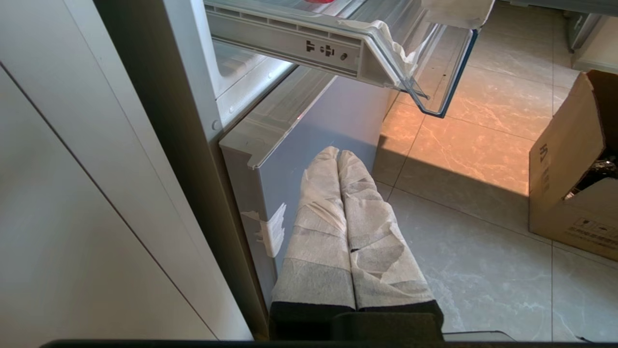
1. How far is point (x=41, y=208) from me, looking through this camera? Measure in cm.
Maybe 22.6 cm.
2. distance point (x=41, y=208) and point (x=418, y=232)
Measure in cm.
Approximately 115.8 cm.
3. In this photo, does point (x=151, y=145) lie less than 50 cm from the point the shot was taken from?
Yes
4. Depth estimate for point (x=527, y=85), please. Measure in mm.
The depth is 1844 mm.
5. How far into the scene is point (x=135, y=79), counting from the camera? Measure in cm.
The camera is 29.8 cm from point (x=135, y=79).
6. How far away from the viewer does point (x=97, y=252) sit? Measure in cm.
Point (x=97, y=252) sits about 28.4 cm away.
